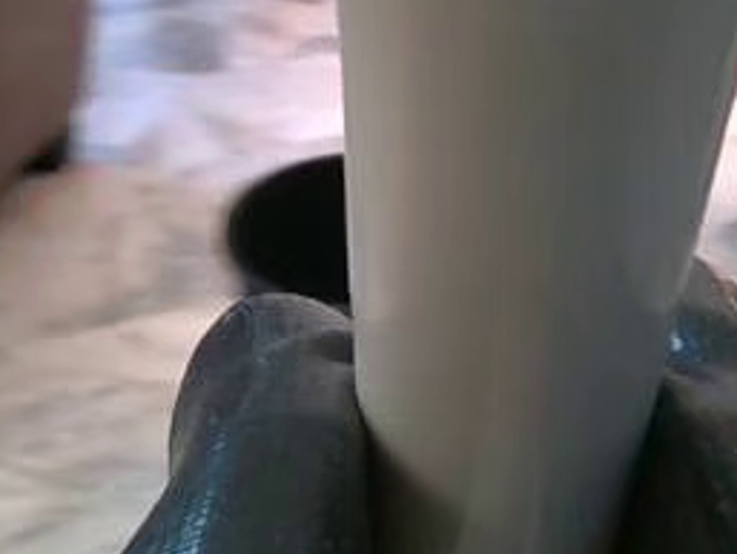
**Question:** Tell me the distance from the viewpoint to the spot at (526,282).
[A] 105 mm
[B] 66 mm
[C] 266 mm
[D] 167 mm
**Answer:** B

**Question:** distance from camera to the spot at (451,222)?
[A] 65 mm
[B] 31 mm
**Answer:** A

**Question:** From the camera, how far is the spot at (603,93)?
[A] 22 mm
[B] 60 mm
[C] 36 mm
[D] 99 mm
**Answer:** B

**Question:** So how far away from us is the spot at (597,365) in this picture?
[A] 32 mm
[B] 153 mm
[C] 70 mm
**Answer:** C

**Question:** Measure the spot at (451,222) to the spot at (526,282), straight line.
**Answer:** 5 mm.

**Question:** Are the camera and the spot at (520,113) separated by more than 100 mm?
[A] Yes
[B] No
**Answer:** B

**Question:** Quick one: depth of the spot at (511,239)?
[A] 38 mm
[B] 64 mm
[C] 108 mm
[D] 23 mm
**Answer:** B

